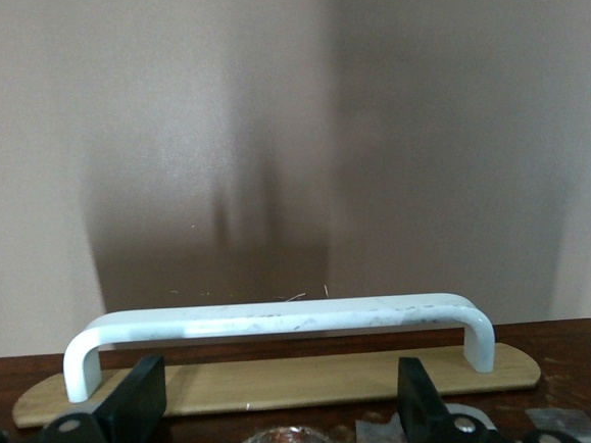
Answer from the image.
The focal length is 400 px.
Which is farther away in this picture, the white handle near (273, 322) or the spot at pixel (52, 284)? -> the spot at pixel (52, 284)
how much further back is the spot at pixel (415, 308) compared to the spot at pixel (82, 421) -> approximately 4.3cm
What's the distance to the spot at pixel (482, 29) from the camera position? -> approximately 25.5cm
